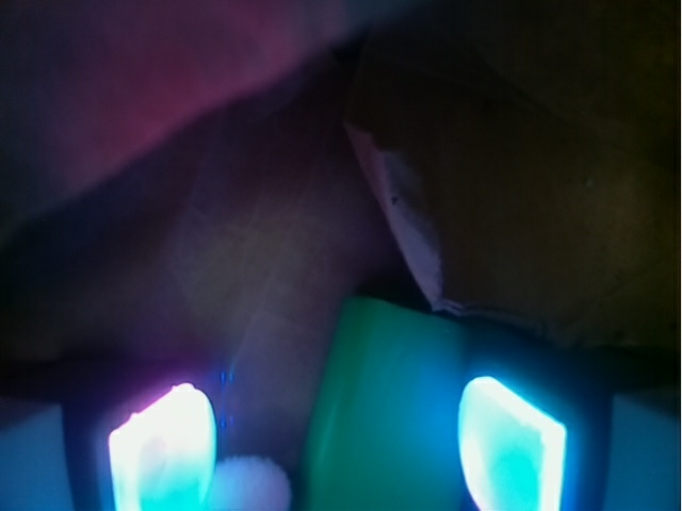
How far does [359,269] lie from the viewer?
0.086 m
